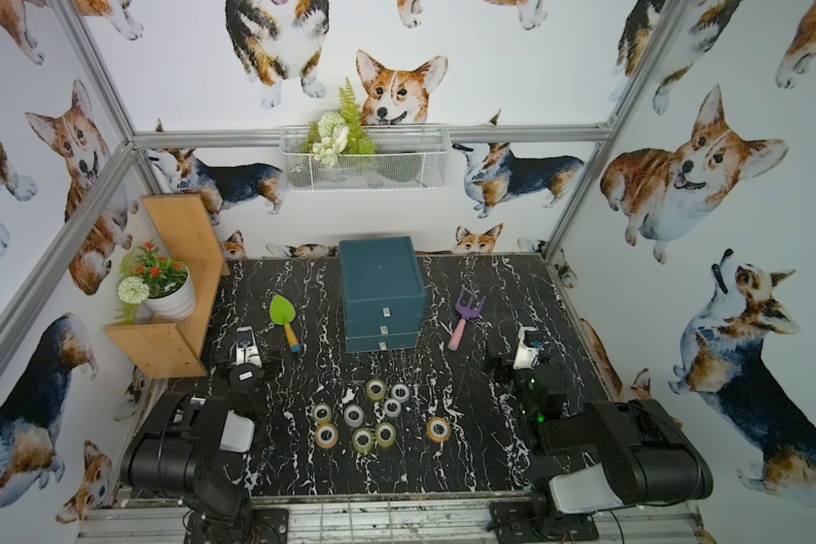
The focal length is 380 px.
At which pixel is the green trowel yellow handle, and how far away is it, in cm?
(281, 311), 110.0 cm
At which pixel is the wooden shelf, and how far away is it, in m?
(194, 236), 1.073 m
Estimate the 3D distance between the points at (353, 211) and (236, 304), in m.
0.45
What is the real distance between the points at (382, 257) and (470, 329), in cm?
34.7
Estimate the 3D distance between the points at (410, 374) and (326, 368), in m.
0.22
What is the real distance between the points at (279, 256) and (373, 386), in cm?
56.7
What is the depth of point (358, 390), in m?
0.95
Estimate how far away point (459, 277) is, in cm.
119.2
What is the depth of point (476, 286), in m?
1.17
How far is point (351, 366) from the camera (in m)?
0.99
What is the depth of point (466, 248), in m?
1.27
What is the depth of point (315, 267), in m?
1.22
